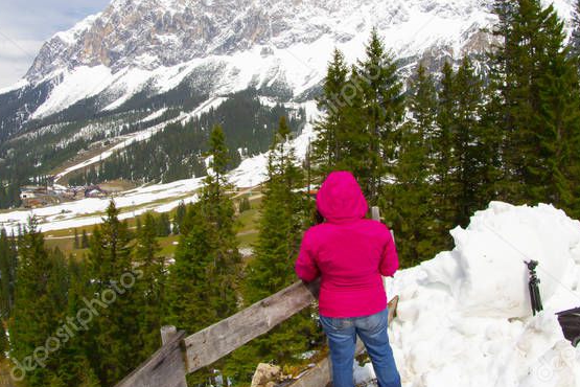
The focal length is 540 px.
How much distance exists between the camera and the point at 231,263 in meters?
35.5

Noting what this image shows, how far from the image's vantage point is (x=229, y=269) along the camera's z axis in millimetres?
35540

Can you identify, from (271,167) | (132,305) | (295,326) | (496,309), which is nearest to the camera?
(496,309)

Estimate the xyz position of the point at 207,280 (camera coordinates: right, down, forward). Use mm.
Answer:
(-5408, 5657, 35612)

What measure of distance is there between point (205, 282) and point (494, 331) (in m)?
30.1

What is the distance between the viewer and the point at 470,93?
32811mm

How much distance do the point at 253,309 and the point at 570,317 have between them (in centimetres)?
390

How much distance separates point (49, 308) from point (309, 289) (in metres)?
46.0

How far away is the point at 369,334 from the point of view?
6163mm

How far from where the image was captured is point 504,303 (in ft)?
26.4

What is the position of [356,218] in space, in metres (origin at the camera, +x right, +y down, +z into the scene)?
(0.74, 0.27, 6.03)

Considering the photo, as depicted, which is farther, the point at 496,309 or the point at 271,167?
the point at 271,167

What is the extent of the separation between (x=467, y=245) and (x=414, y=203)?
64.9ft

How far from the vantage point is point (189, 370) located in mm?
5020

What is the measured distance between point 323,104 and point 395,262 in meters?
23.2

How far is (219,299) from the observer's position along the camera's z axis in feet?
114

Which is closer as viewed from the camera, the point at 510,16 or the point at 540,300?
the point at 540,300

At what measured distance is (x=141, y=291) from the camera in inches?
1844

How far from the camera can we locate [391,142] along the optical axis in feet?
90.1

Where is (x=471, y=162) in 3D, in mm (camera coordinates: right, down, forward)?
(11039, -1908, 32683)

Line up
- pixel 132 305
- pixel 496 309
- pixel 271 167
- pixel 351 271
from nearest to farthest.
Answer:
pixel 351 271
pixel 496 309
pixel 271 167
pixel 132 305

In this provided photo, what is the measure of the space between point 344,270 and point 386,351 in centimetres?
112

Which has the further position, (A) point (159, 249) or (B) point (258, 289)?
(A) point (159, 249)
